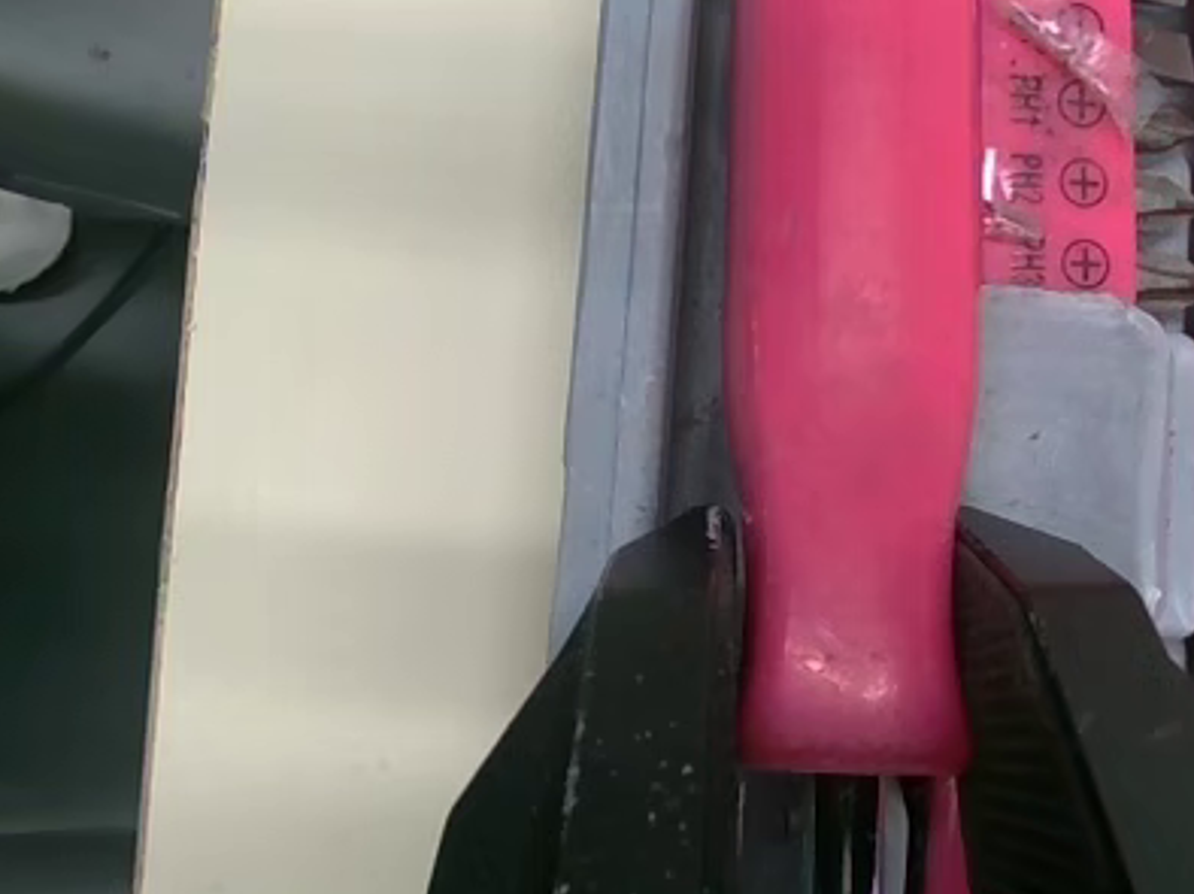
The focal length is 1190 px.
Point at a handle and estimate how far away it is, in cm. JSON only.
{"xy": [853, 122], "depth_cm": 9.4}
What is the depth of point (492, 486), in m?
0.117
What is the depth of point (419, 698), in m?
0.115
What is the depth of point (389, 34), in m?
0.121
